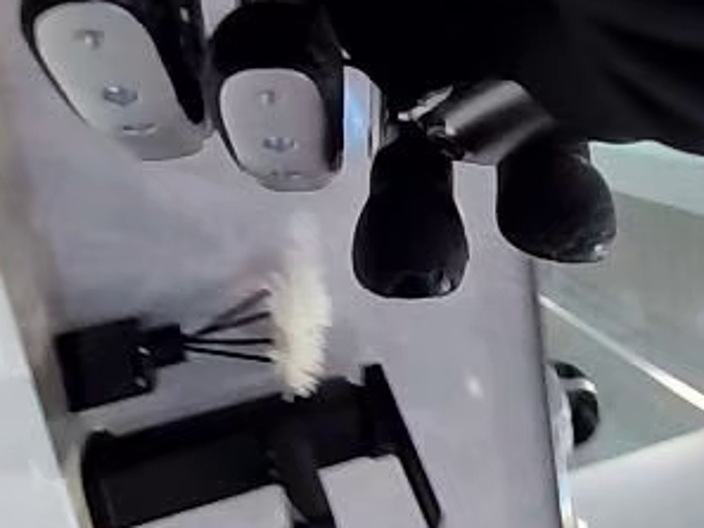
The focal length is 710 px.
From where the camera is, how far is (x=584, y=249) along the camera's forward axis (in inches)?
4.25

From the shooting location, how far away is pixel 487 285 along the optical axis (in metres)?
0.667

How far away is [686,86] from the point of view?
0.063m

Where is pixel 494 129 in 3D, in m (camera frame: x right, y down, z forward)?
(0.020, -0.018, 0.095)

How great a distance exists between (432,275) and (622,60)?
0.190 feet

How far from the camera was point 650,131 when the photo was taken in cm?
7.6

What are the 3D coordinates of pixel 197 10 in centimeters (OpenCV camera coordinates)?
(-2.3, -3.8, 10.5)

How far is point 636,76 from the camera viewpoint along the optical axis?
66mm

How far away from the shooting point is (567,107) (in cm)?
8.3

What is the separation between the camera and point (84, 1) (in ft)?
0.283

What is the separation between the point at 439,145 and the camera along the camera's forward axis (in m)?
0.104

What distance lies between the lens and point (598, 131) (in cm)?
8.4

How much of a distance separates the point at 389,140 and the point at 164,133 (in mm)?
37

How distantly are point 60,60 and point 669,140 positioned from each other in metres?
0.079

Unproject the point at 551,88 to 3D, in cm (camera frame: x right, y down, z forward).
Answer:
(2.4, -2.1, 8.3)
